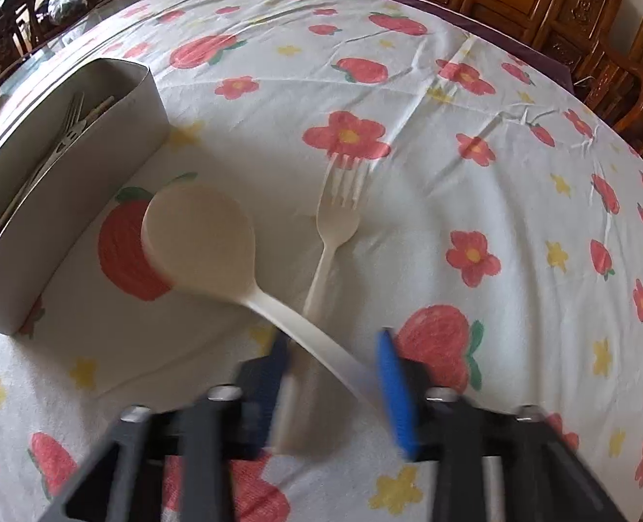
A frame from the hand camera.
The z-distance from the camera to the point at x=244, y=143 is 18.3 centimeters.
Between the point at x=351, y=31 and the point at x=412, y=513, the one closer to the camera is the point at x=412, y=513.
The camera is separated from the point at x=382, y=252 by 15.6 centimeters.
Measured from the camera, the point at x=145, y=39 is 26.9 centimeters away.
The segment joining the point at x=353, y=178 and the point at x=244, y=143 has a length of 7.6 centimeters.
